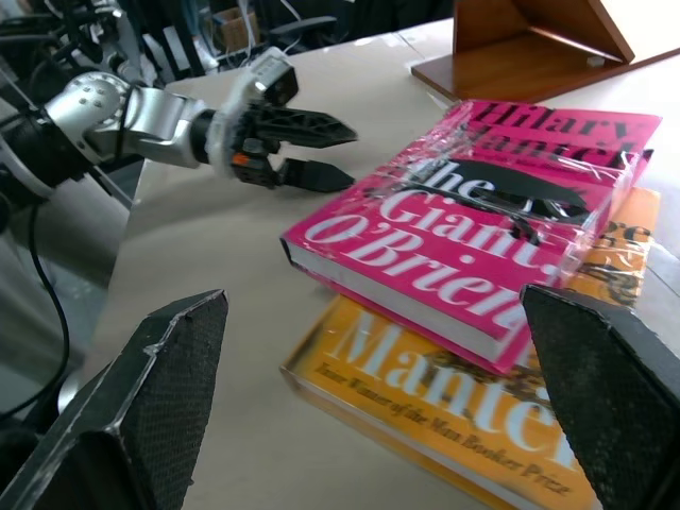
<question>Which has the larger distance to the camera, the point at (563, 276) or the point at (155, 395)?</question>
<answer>I'd go with the point at (563, 276).</answer>
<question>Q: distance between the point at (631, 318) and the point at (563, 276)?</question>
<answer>~14.8 cm</answer>
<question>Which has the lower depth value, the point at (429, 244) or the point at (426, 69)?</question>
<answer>The point at (429, 244), by the look of it.</answer>
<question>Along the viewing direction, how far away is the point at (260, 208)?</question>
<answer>The camera is 38.4 cm from the point at (260, 208).</answer>
